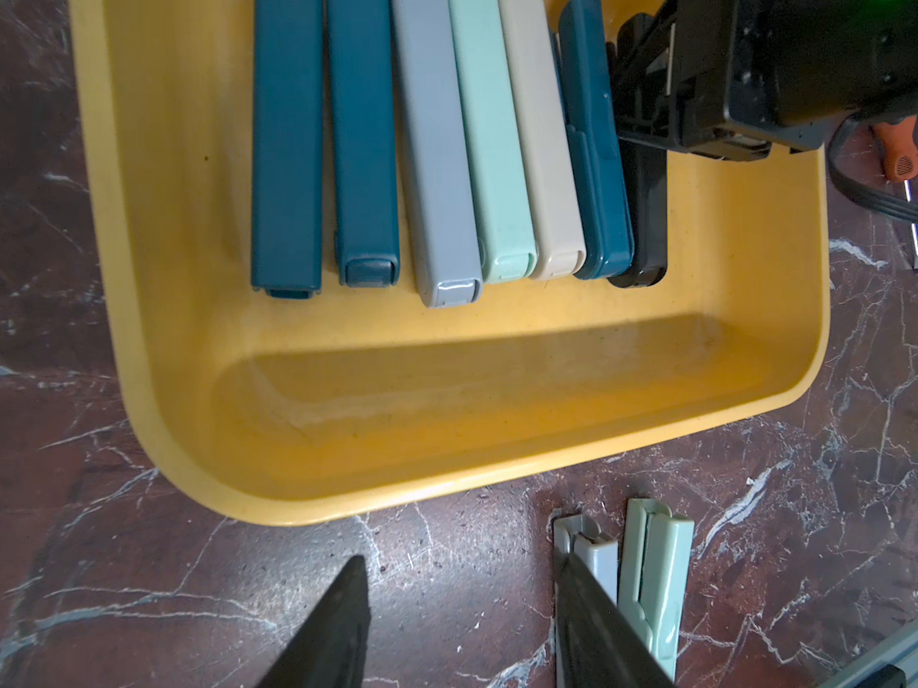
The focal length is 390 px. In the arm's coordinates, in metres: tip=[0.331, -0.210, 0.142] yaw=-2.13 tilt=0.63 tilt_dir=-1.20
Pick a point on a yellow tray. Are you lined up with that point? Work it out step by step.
Yellow tray: pixel (348, 402)
Going straight down, the gripper lands at: (404, 499)
Gap right in the picture ≈ -0.011 m
Gap up in the picture ≈ 0.027 m
Picture right, in the arm's axes = (cos(yaw), sin(yaw)) = (cos(-2.13), sin(-2.13)) = (-0.531, -0.848)
Picture up, in the arm's axes = (-sin(yaw), cos(yaw)) = (0.848, -0.531)
Move = gap right · picture right + gap up · picture up = -0.011 · (-0.531, -0.848) + 0.027 · (0.848, -0.531) = (0.029, -0.005) m
Target = tip + move = (0.331, -0.210) + (0.029, -0.005) = (0.360, -0.215) m
Length of the move = √(0.029² + (-0.005)²) = 0.029 m
Lined up (within 0.02 m)? 0.029 ≥ 0.02, so no
